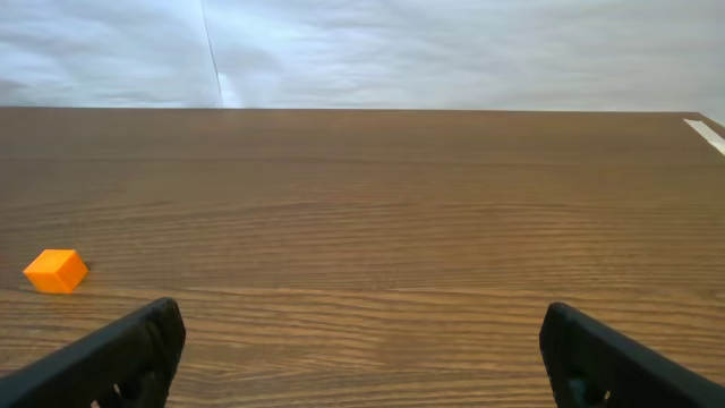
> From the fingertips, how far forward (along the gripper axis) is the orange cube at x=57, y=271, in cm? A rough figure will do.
Approximately 16 centimeters
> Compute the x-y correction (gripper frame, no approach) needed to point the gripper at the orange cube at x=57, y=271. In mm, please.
Left: 248 millimeters; down: 112 millimeters
